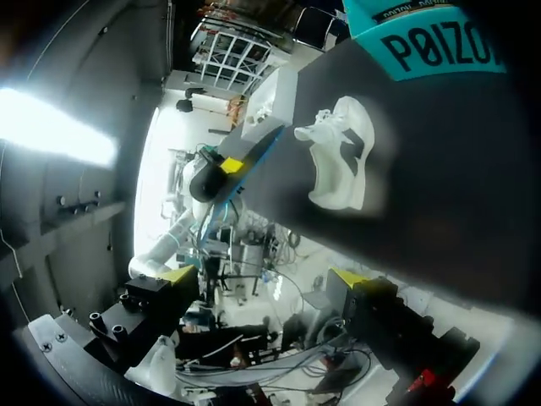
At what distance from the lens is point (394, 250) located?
0.876 feet

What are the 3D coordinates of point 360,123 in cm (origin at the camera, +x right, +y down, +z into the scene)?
(21.0, -17.7, 32.1)

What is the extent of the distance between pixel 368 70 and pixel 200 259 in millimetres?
2571

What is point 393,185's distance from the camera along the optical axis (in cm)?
28.5

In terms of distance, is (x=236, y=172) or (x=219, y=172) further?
(x=219, y=172)

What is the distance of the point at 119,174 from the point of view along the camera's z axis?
3.460 meters

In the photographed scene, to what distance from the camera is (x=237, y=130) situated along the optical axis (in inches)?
58.68

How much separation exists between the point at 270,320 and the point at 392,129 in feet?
7.761

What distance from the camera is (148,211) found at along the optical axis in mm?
3953

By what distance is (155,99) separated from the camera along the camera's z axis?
11.674 ft

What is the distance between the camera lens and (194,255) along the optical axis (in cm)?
227.4

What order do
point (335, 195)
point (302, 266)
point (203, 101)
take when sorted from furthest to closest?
point (203, 101)
point (302, 266)
point (335, 195)

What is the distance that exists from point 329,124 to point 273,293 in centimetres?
210.0

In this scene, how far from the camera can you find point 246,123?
91.1 cm

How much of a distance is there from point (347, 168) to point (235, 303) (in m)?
3.520

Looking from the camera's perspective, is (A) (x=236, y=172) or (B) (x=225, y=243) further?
(B) (x=225, y=243)

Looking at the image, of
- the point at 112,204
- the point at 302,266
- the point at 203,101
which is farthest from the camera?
the point at 203,101

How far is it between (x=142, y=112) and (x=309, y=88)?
491.7cm

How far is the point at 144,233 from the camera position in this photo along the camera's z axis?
391.8 cm

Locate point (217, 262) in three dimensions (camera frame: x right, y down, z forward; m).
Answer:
(-1.192, 1.461, 4.273)

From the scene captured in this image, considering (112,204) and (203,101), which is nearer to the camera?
(112,204)

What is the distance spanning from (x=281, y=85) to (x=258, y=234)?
6.575 feet

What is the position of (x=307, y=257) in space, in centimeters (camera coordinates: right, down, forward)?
(40.3, 49.7, 160.9)
